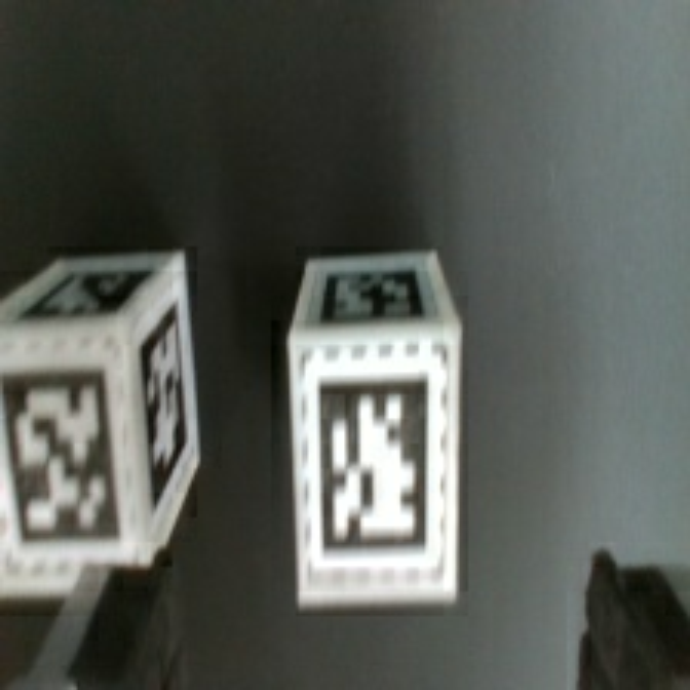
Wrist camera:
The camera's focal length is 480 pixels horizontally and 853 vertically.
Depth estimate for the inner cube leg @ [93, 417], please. Roughly 3.6 inches
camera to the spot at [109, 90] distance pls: Roughly 4.3 inches
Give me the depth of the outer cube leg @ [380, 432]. Roughly 3.5 inches
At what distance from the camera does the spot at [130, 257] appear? Roughly 4.5 inches
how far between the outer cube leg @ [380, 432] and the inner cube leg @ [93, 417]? Roughly 2.1 inches
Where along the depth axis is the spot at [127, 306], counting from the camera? Roughly 3.7 inches
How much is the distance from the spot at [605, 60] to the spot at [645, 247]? Roughly 1.1 inches
